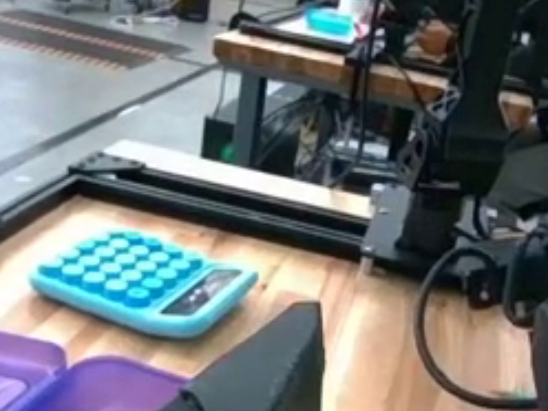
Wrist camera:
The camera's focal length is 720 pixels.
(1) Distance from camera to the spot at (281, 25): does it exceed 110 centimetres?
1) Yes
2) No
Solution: 1
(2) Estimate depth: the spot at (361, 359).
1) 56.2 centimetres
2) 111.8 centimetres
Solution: 1
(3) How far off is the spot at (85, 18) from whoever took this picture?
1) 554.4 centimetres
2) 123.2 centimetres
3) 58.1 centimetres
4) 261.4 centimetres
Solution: 1
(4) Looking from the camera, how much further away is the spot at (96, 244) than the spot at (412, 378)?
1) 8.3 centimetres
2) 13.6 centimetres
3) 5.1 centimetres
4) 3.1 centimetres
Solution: 1
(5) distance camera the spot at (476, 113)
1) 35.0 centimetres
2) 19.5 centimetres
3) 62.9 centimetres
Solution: 3
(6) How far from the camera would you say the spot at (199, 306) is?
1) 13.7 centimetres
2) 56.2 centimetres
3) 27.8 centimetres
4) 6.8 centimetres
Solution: 2
